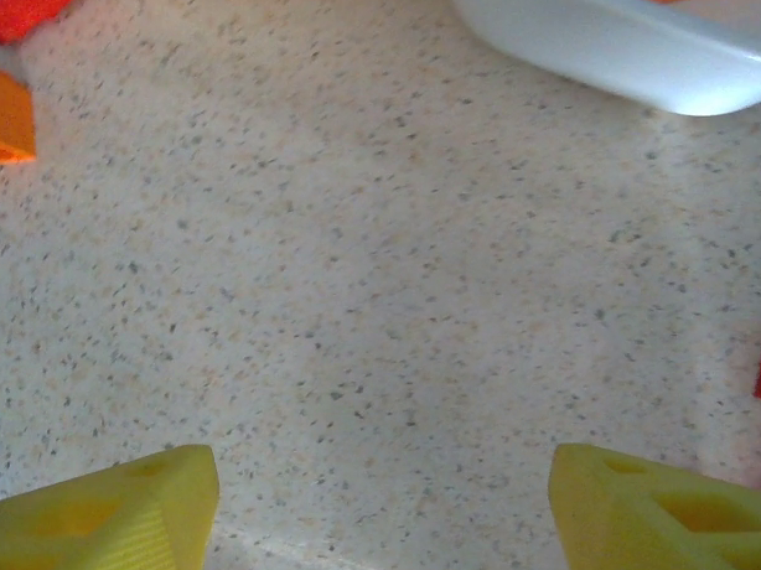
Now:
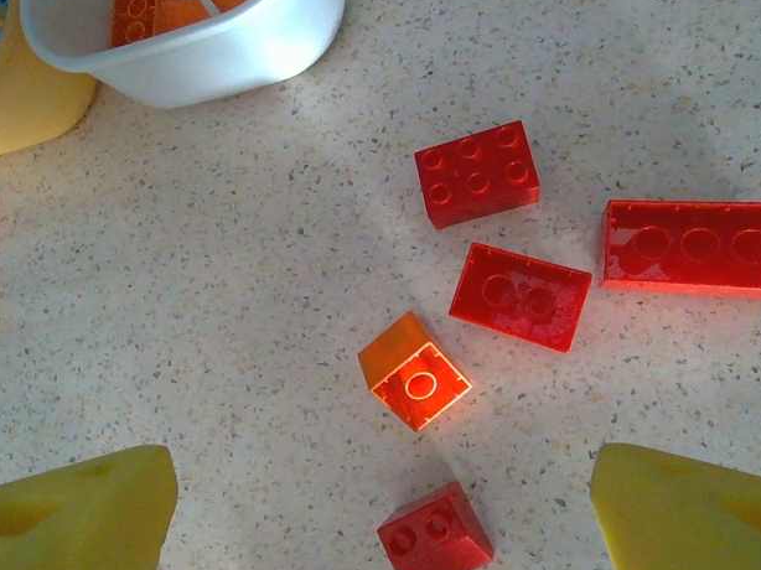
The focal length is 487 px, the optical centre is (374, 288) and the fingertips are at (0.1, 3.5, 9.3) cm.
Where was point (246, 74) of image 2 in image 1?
[654, 90]
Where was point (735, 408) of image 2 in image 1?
out of view
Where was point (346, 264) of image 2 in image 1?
[637, 382]
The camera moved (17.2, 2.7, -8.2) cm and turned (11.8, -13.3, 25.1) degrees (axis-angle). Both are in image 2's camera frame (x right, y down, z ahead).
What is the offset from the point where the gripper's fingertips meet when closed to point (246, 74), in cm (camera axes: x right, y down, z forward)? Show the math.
Match in image 1: (654, 90)
Lens distortion: small
With the camera's turn undone = (654, 90) rotated by (-11.8, 13.3, -25.1) degrees = (687, 49)
Shift in x = 687 - 246 = 441 px
Pixels from centre = 687 - 374 = 313 px
Depth = (focal length * move right - pixels from centre * move ahead) / shift = (487 * 17.2 - 313 * (-8.2)) / 441 = (8376.4 - (-2566.6)) / 441 = 10943 / 441 = 24.8 cm
Right of the camera: about -6.7 cm
Down from the camera: about -11.0 cm
From the fingertips = (right, down, depth) - fingertips = (-6.7, -11.0, 24.8) - (0.1, 3.5, 9.3) = (-6.8, -14.5, 15.5) cm
Between the fingers? no
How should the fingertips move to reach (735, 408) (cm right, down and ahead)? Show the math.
Match in image 1: out of view, so can't triangulate
Depth: about 18.2 cm
Right of the camera: about 13.7 cm
Down from the camera: about 4.5 cm
From the fingertips = (right, down, depth) - fingertips = (13.7, 4.5, 18.2) - (0.1, 3.5, 9.3) = (13.6, 1.0, 8.9) cm
Between the fingers? no
